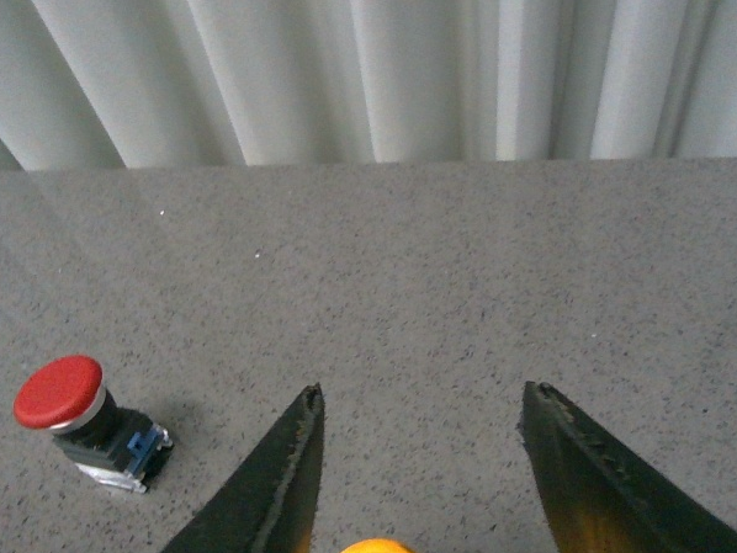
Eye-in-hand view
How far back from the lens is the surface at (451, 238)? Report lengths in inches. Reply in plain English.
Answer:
Relative to the camera, the surface at (451, 238) sits at a depth of 14.7 in.
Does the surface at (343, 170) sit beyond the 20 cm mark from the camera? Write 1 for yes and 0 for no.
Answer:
1
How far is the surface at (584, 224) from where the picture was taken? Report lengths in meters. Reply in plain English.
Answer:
The range from the camera to the surface at (584, 224) is 0.360 m.
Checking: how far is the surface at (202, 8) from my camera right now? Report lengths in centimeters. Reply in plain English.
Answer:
From where the picture was taken, the surface at (202, 8) is about 41.4 cm away.
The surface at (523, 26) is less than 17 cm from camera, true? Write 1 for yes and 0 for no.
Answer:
0
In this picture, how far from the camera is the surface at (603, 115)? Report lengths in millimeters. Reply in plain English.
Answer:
From the viewpoint of this photo, the surface at (603, 115) is 414 mm away.
